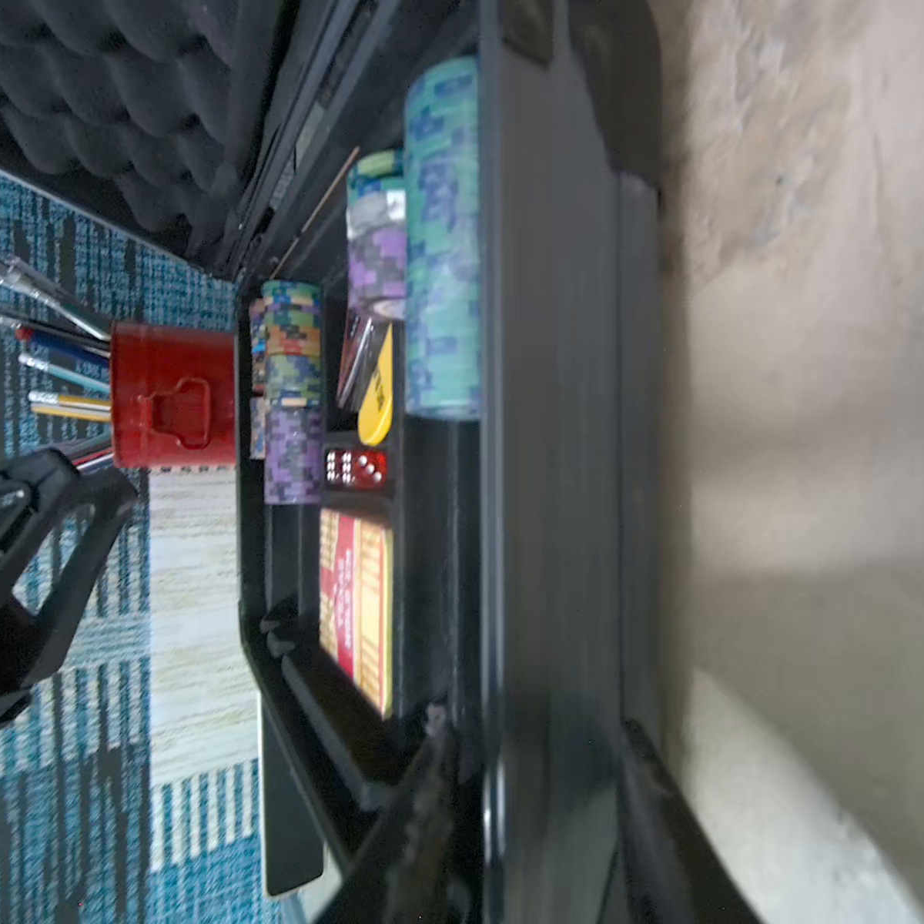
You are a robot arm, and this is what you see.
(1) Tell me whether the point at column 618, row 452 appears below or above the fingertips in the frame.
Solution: In the frame, the point at column 618, row 452 is above the fingertips.
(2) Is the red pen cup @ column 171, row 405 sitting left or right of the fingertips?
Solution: Left, I think.
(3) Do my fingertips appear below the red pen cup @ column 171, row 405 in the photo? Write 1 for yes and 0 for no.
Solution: 1.
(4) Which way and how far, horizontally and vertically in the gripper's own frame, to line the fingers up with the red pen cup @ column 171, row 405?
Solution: Go 23.0 centimeters to the left and 2.8 centimeters down.
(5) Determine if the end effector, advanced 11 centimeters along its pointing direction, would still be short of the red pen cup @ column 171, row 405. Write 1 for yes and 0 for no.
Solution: 1
